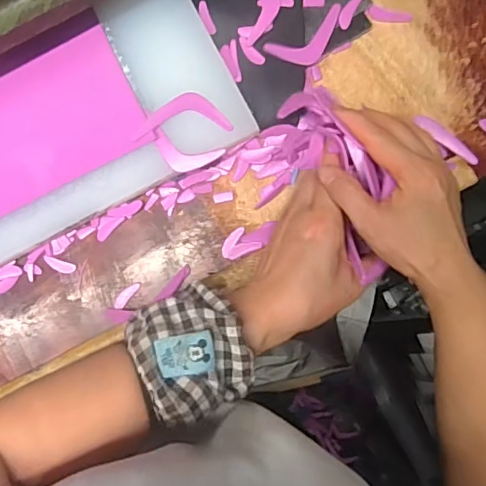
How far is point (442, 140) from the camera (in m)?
0.42
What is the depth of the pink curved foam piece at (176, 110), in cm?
41.2
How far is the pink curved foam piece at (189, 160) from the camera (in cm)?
40.8
